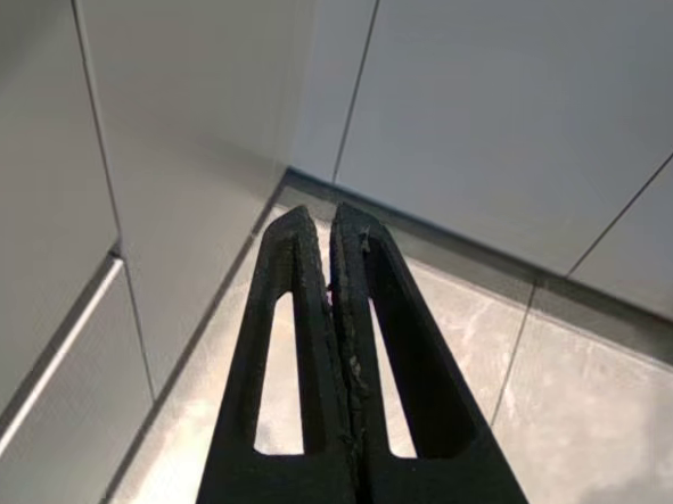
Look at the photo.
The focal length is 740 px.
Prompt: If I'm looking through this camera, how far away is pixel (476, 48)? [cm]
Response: 71.4 cm

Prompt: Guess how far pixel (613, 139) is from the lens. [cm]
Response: 75.3 cm

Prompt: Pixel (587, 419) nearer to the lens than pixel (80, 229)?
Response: no

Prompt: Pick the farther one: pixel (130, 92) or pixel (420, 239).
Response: pixel (420, 239)

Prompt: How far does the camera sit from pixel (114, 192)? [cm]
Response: 47.3 cm

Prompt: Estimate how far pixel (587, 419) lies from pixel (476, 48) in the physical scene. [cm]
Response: 50.3 cm

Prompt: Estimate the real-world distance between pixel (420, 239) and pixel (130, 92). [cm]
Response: 65.3 cm

